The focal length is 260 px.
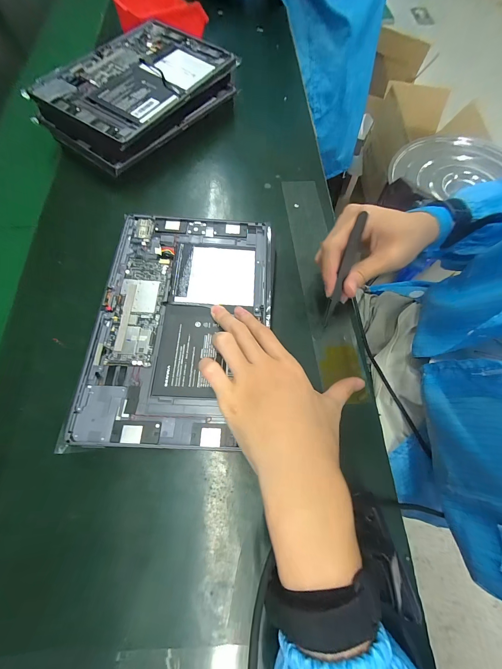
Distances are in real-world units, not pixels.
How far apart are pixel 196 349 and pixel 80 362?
0.440ft

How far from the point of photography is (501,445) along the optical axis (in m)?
0.197

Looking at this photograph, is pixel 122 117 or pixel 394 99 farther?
pixel 394 99

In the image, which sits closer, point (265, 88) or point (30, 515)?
point (30, 515)

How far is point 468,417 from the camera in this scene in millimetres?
226

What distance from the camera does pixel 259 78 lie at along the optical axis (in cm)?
47.9

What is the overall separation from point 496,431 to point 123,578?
1.050 ft

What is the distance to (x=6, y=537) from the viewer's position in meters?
0.223

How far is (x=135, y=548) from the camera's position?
219 millimetres

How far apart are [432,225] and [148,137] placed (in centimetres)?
36.9

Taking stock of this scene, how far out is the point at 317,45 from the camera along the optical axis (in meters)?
0.661

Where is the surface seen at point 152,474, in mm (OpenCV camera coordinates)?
(-91, 129, 241)

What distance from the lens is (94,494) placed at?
0.238 m

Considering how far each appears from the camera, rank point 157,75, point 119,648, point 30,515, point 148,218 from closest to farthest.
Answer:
point 119,648 < point 30,515 < point 148,218 < point 157,75

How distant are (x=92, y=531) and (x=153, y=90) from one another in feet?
1.765

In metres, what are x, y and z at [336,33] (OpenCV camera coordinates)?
(0.209, -0.732, 0.646)

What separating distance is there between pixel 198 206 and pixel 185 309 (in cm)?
17.6

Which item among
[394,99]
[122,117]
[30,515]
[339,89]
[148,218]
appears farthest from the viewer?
[394,99]

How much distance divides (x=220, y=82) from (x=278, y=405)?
1.656ft

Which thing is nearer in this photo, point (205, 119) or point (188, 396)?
point (188, 396)

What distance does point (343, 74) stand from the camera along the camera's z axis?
0.701 m

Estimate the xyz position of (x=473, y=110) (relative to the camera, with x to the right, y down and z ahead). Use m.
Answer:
(0.913, -0.920, 1.086)

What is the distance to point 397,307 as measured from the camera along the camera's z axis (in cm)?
40.1
